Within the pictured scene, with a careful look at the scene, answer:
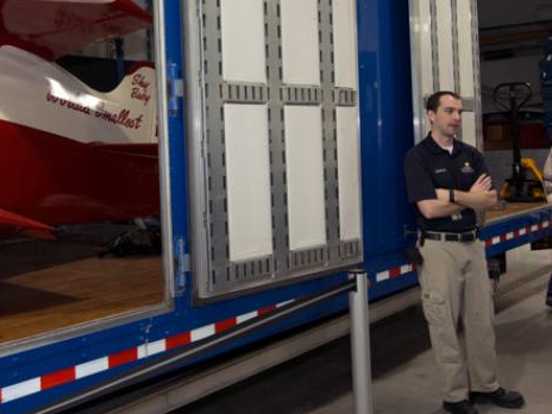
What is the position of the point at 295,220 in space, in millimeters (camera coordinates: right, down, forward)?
(94, 65, 3707)

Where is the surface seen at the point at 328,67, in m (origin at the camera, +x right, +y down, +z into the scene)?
(0.28, -0.77, 3.89)

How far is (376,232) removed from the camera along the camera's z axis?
14.8 feet

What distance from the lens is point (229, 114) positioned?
10.7ft

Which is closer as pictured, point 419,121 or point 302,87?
point 302,87

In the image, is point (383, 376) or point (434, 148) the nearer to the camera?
point (434, 148)

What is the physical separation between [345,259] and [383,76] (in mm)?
1272

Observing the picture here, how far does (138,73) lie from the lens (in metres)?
5.03

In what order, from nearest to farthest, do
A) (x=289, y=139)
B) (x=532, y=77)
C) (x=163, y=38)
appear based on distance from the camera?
(x=163, y=38), (x=289, y=139), (x=532, y=77)

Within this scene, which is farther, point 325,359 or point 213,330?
point 325,359

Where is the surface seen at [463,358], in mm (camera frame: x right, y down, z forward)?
(1112, 901, 4523)

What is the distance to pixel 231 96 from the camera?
10.7ft

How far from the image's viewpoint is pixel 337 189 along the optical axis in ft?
13.1

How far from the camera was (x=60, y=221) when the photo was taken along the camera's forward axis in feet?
15.1

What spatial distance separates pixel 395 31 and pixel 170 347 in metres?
2.64

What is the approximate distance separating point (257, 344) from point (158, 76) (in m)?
1.74

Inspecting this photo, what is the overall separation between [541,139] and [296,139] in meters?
8.26

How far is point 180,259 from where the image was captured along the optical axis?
3182 millimetres

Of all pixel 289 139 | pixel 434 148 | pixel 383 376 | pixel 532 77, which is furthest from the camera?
pixel 532 77

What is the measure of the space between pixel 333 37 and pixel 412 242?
159 cm

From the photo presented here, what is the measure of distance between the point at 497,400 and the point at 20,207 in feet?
10.4

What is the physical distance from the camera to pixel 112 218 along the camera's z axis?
4961 mm

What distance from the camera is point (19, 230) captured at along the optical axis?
350 cm
